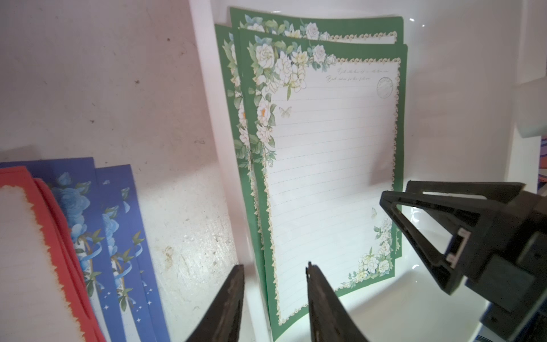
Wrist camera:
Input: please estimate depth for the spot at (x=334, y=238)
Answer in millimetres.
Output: 205 mm
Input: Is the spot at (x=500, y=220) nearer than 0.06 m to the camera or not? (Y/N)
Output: N
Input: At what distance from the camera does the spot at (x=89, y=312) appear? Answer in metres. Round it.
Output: 0.14 m
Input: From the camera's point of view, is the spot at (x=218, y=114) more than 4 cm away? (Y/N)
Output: Y
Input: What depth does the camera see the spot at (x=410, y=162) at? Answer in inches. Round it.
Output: 9 in
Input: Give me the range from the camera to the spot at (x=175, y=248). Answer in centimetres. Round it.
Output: 15 cm
